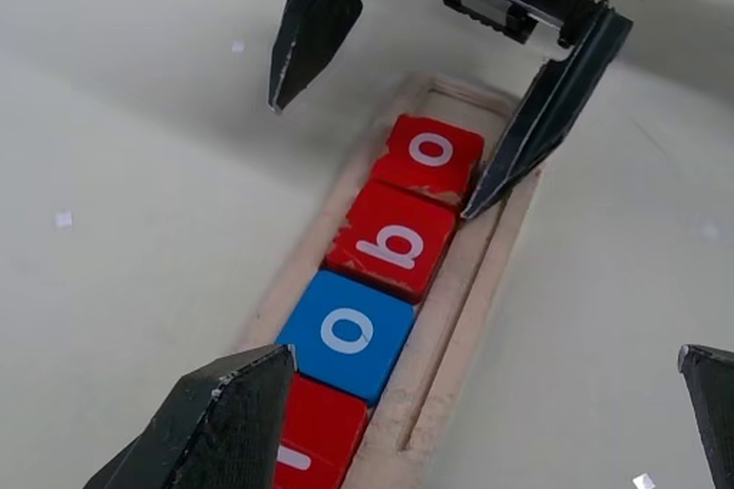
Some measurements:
How wide should I open the fingers to get around the blue block? Use inches.
=> approx. 1.2 inches
What's the grasp width for the red tile at pixel 394,235? Use inches.
=> approx. 1.2 inches
